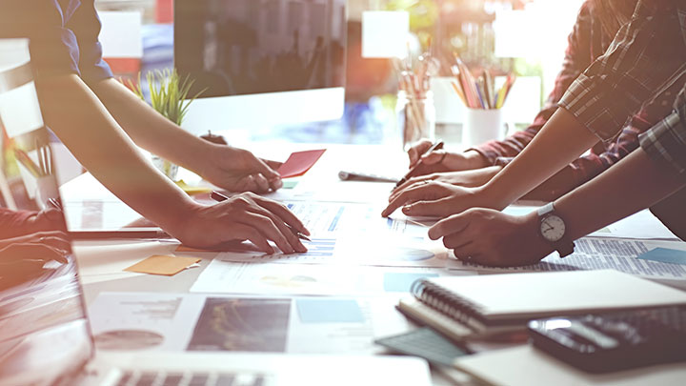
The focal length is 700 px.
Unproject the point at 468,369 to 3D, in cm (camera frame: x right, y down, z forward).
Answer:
(10, 13, 53)

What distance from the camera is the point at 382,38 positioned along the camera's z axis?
7.23 feet

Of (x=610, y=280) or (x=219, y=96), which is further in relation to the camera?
(x=219, y=96)

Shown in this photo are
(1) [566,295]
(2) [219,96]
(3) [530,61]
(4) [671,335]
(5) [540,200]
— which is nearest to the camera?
(4) [671,335]

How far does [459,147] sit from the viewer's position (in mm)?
1952

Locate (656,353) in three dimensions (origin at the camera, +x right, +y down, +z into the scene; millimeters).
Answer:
(243, 124, 542)

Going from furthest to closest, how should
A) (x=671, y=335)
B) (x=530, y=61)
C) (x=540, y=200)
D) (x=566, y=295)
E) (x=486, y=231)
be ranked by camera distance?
1. (x=530, y=61)
2. (x=540, y=200)
3. (x=486, y=231)
4. (x=566, y=295)
5. (x=671, y=335)

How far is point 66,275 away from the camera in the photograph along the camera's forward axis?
812mm

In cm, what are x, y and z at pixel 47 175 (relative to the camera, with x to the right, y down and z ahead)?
(-26, -1, 61)

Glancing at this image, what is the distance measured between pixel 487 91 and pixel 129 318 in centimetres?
140

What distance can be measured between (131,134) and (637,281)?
983 mm

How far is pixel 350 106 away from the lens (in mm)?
4676

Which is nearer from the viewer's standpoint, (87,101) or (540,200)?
(87,101)

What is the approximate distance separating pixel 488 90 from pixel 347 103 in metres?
2.82

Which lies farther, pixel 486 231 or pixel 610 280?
pixel 486 231

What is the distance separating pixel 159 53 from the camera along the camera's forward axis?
4223 millimetres

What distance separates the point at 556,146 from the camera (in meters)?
1.03

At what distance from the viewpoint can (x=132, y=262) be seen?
87 cm

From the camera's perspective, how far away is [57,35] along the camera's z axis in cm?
106

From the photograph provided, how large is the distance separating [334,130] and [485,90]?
3.04 meters

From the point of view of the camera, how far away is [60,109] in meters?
1.00

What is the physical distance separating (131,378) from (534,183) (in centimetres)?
72

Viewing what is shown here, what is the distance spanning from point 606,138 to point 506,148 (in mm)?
545
